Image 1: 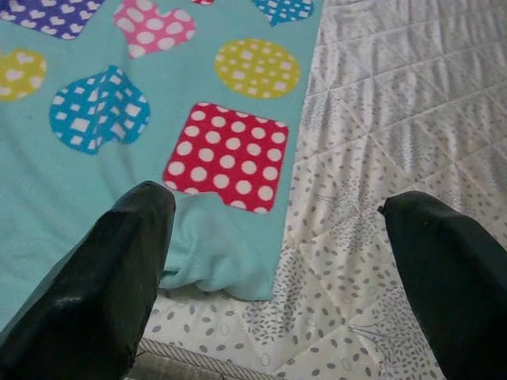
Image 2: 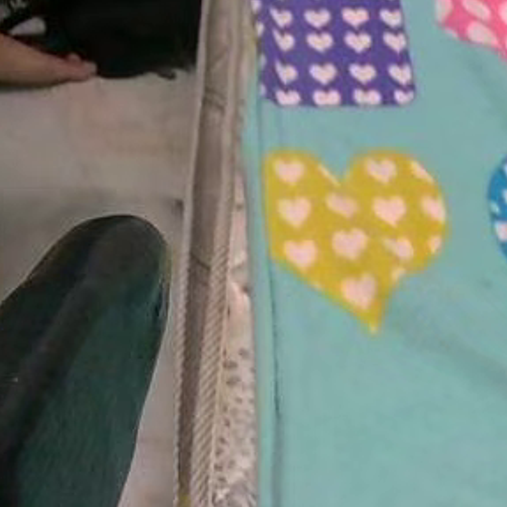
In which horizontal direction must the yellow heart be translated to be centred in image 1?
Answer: Right
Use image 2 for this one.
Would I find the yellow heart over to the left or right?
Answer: Right
